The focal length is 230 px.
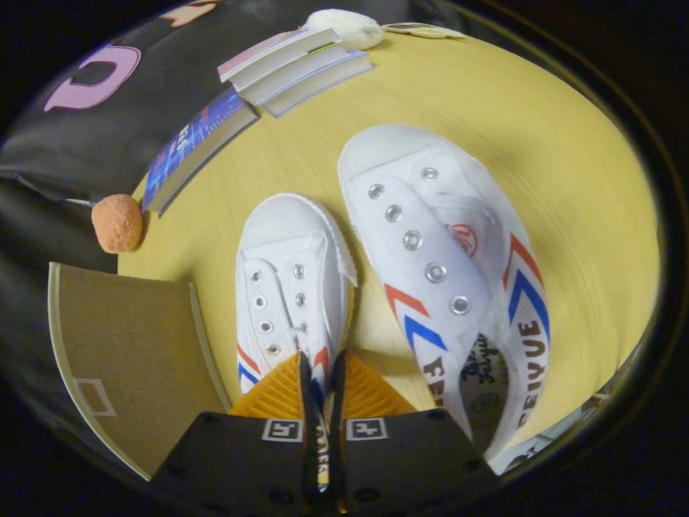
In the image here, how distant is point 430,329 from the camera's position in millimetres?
87

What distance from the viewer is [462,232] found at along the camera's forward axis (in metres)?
0.091

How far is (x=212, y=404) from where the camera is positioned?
0.175 meters

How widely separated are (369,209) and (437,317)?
63 millimetres

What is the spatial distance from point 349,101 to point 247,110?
15.0 cm

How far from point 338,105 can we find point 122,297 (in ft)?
1.061

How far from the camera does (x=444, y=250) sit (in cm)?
8.9

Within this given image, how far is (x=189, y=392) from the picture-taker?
16.1 centimetres

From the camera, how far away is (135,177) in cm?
51.8

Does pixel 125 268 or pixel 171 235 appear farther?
pixel 125 268

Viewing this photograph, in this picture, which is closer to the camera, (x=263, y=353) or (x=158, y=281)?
(x=263, y=353)

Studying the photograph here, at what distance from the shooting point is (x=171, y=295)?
20.3 cm

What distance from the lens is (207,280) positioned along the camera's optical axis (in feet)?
0.793

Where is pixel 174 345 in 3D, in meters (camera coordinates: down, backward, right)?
(0.100, -0.177, -0.171)

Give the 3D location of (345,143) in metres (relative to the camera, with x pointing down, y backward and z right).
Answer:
(-0.125, -0.200, 0.003)

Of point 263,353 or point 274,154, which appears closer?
point 263,353

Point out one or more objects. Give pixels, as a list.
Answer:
- yellow wooden table (504, 115)

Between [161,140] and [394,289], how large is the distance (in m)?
0.820
